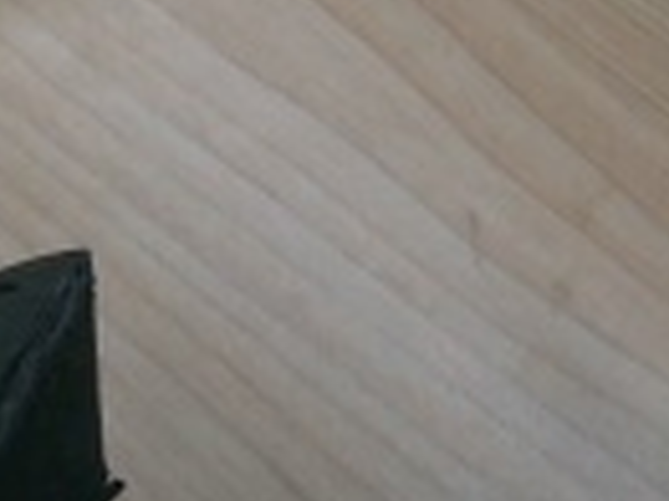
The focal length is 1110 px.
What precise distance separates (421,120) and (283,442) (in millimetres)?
56

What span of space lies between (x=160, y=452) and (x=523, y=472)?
0.156ft

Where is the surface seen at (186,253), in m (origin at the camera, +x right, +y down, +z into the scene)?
(-0.020, 0.000, 0.153)

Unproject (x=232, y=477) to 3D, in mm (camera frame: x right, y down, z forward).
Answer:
(-13, 29, 140)

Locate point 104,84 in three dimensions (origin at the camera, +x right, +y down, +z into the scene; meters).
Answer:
(-0.034, -0.024, 0.163)

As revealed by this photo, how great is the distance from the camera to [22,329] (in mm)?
82

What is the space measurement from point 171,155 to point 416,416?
5.1 cm

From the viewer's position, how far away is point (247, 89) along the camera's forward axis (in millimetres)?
167

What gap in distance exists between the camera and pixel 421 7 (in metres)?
0.180

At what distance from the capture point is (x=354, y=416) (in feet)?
0.480

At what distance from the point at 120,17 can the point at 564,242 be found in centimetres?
7.5

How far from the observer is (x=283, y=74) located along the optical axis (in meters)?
0.169

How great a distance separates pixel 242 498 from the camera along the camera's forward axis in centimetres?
13.9

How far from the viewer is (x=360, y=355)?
15.1 centimetres

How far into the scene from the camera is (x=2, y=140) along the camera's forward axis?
0.156m

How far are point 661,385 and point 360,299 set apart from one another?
0.145 ft

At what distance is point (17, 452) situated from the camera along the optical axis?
73 mm

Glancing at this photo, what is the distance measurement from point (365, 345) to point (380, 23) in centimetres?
5.6
